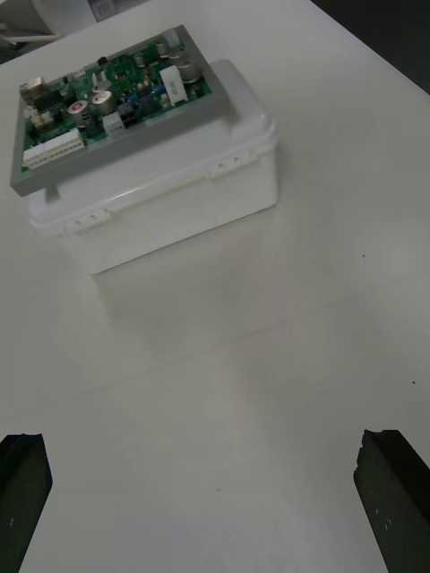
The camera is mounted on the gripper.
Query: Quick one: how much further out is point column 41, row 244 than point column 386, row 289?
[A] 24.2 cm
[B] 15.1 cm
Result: [B] 15.1 cm
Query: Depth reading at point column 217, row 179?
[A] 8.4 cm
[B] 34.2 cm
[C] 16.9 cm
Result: [B] 34.2 cm
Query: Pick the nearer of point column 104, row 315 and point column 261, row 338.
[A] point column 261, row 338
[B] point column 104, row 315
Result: [A] point column 261, row 338
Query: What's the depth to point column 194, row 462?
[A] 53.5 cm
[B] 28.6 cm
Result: [B] 28.6 cm
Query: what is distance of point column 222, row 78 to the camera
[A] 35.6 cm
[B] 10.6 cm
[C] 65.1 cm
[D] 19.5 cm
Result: [A] 35.6 cm
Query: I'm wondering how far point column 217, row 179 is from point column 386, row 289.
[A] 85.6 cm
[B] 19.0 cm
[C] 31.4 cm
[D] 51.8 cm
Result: [B] 19.0 cm
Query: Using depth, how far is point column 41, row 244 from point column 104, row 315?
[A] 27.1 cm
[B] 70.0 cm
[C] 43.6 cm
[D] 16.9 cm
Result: [D] 16.9 cm
